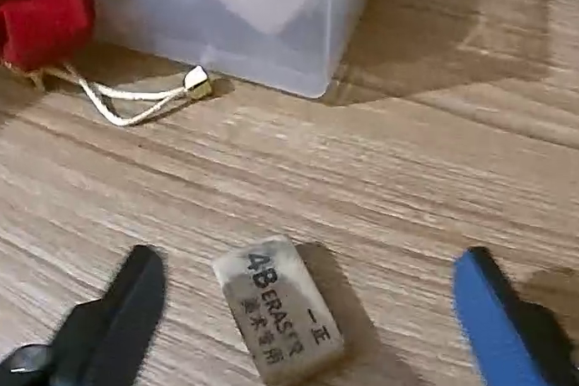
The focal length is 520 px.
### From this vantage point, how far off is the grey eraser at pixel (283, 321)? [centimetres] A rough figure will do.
13

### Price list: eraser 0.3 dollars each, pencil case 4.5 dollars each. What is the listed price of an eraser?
0.3 dollars

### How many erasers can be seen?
One

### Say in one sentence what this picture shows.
A worn whitish eraser lies on a wood-grain surface between the gripper's fingers, with a clear plastic container and a red item with a pale cord behind it.

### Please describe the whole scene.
A used whitish eraser with dark printing sits on a light brown wood-grain surface, with gripper fingers on either side of it. Behind it is part of a translucent plastic container, and at the top left is something red with a pale drawstring cord.

